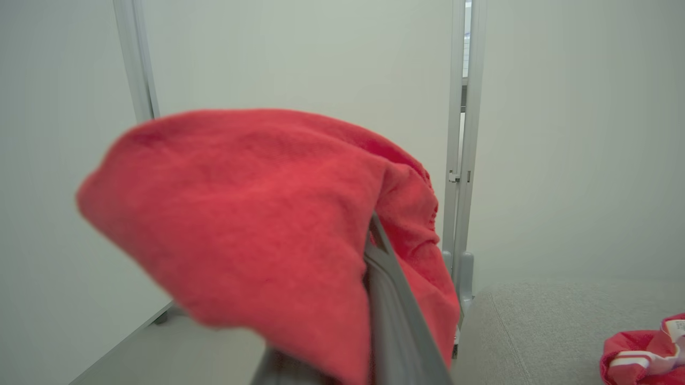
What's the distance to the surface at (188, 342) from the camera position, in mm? 820 mm.
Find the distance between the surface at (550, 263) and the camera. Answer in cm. 77.6 cm.
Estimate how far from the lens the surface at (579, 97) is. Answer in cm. 66.3 cm.
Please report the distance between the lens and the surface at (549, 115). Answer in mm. 689 mm.
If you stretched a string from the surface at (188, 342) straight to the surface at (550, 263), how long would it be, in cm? 116.0 cm.
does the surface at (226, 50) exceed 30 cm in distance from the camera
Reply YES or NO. YES.
